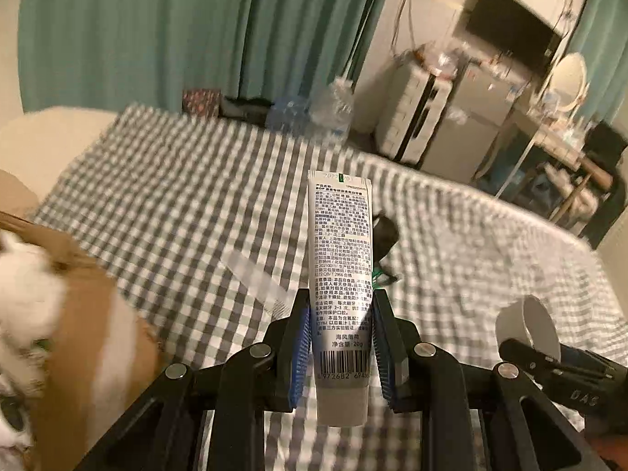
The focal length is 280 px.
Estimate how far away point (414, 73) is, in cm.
129.3
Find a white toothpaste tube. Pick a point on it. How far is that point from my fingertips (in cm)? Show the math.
Where the fingertips would meet: at (340, 298), depth ≈ 13.1 cm
White toothpaste tube: at (339, 199), depth ≈ 12.5 cm
Ahead = object depth − fingertip depth = 12.5 − 13.1 = -0.6 cm
Right of the fingertips ≈ 0.0 cm
Down from the fingertips ≈ -4.6 cm
Distance = √(ahead² + right² + down²) = √((-0.6)² + 0.0² + (-4.6)²) = 4.6 cm
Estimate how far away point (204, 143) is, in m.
0.35
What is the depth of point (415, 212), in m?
0.38
